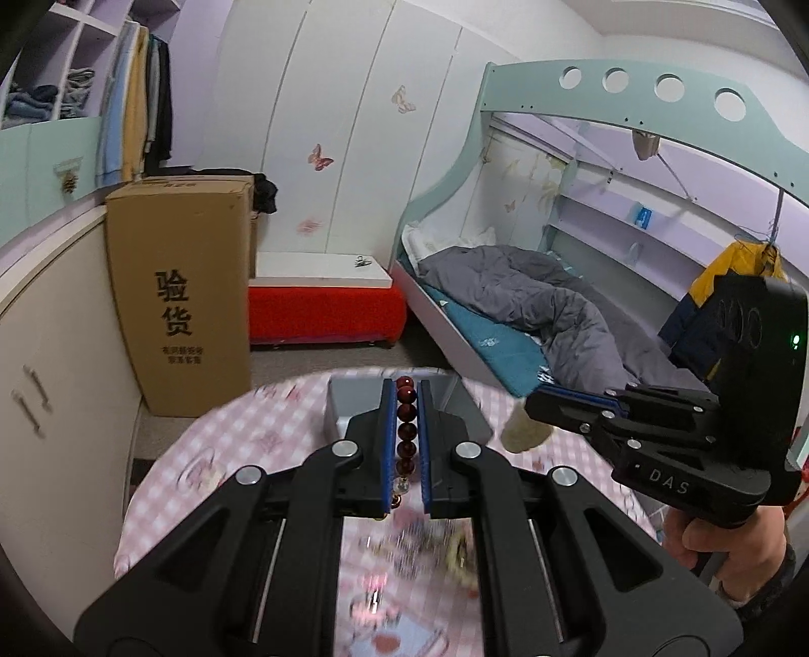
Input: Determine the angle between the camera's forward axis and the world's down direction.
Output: Approx. 59 degrees
